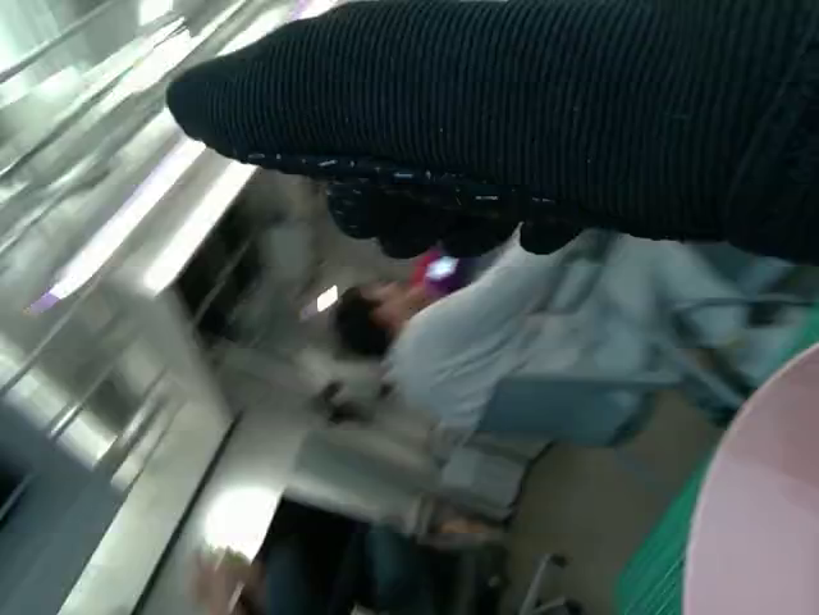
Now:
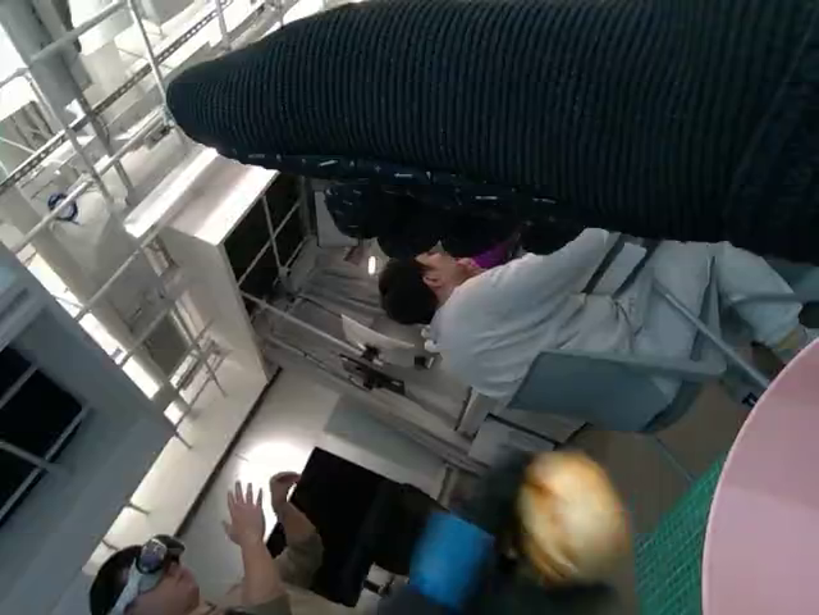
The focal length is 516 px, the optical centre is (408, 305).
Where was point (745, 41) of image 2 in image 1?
on the gripper
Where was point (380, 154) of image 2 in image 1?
on the gripper
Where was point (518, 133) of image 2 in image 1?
on the gripper
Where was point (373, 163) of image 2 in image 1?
on the gripper
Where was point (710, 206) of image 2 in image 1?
on the gripper
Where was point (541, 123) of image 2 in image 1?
on the gripper
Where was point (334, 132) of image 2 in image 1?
on the gripper
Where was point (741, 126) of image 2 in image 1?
on the gripper
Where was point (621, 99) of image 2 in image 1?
on the gripper
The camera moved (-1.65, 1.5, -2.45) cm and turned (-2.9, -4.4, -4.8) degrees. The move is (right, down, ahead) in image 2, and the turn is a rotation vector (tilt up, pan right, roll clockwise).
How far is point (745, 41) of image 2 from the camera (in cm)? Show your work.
Same point in image 1: it moves with the camera, so can't triangulate
Depth by eye ≈ 5.9 cm
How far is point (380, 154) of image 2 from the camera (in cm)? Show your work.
Same point in image 1: it moves with the camera, so can't triangulate
Depth by eye ≈ 8.2 cm
